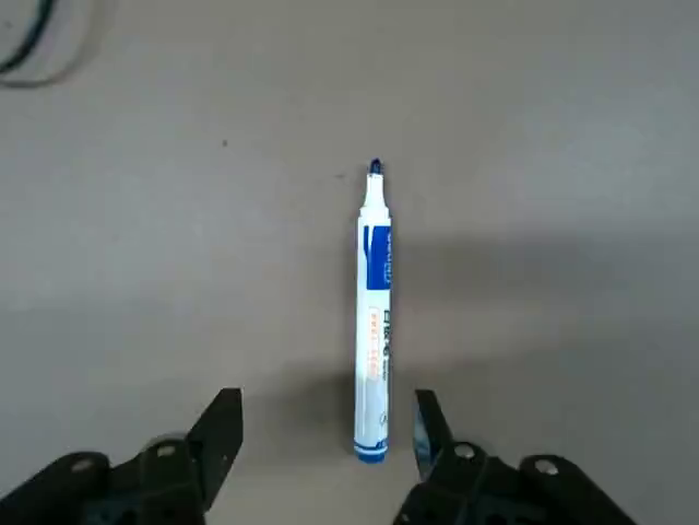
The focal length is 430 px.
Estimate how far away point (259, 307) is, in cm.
19.9
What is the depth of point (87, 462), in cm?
9.9
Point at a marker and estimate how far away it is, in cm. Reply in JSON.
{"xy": [375, 219], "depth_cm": 18.5}
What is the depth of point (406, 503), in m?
0.078
